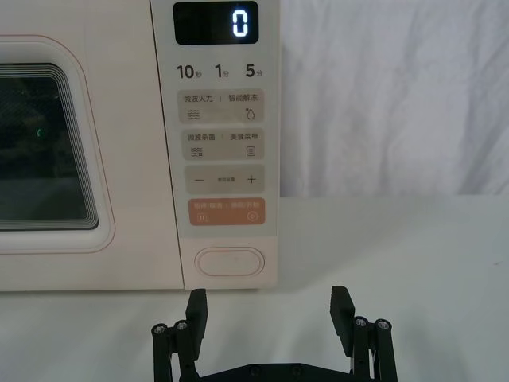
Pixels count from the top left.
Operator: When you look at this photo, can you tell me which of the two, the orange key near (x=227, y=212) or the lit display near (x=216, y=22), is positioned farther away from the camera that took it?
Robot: The orange key.
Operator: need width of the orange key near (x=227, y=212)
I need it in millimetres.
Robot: Maybe 22 millimetres.
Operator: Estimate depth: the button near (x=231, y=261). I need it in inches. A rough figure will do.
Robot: 10 inches from the camera.
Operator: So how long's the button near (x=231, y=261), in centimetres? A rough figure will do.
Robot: I'd put the button near (x=231, y=261) at 6 centimetres.
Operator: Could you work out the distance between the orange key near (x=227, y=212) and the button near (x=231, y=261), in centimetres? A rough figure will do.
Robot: Best guess: 5 centimetres.
